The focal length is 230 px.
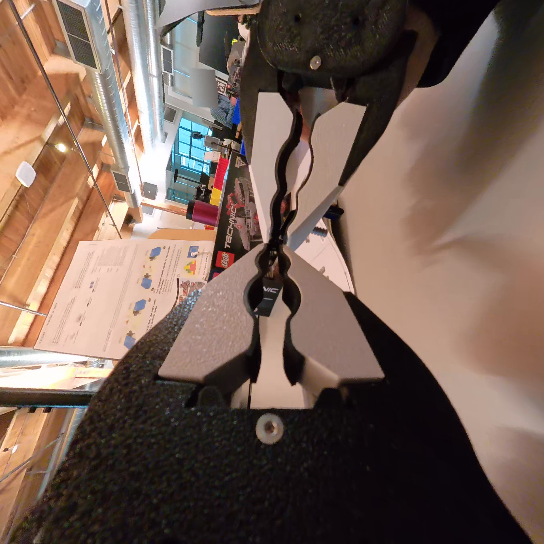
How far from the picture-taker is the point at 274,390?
383 millimetres

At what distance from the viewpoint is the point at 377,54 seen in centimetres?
11.1

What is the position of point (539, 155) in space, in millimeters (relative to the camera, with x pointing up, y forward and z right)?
(65, 126, 148)

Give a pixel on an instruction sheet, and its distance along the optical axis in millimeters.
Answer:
[118,294], 533 millimeters

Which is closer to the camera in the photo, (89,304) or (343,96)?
(343,96)

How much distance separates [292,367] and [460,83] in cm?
25.2

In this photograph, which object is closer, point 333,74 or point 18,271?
point 333,74

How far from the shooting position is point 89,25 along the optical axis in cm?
266.1

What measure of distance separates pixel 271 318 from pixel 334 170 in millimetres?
365

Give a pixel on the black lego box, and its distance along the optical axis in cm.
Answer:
(235, 232), 42.8 cm

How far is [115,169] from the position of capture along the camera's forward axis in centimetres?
478.4

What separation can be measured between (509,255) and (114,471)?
0.193 metres

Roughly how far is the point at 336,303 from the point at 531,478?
0.420ft

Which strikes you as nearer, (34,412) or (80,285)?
(80,285)

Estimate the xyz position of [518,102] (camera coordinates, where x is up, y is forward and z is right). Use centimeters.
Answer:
(10.4, 14.0, 15.1)

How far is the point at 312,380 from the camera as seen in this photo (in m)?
0.069

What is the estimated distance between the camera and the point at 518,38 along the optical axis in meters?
0.147

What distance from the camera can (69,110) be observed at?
153.59 inches

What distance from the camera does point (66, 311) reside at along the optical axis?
1.807 ft
